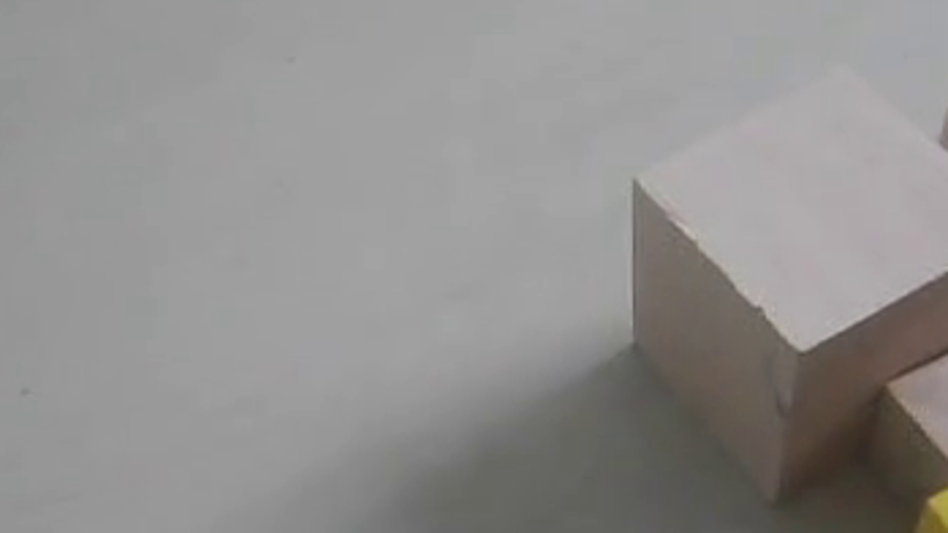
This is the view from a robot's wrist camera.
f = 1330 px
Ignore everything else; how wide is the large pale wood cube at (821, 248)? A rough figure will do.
11 centimetres wide.
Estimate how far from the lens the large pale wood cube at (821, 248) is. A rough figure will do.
Maybe 37 centimetres.
